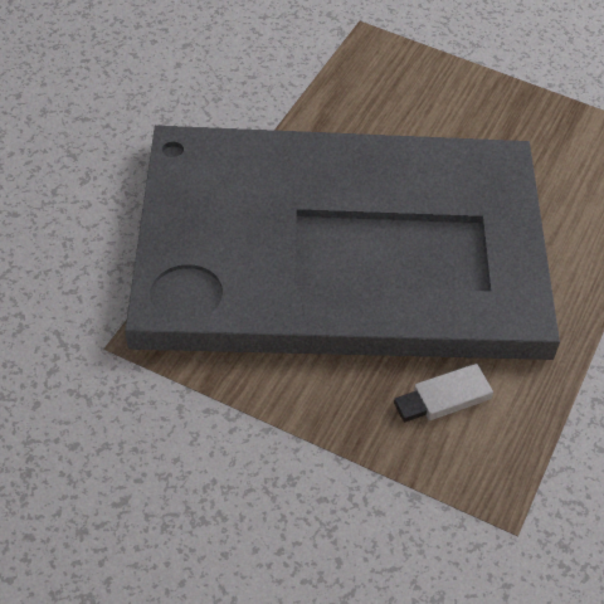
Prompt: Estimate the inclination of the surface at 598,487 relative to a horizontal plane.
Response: About 0°.

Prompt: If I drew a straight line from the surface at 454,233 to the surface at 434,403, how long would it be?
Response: About 0.106 m.

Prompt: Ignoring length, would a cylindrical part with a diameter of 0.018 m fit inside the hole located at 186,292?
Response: Yes.

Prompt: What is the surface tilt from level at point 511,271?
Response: About 0°.

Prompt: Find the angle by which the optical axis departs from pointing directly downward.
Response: About 37°.

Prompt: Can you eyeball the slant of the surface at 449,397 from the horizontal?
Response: About 0°.

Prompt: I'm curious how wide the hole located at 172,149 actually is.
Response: About 0.012 m.

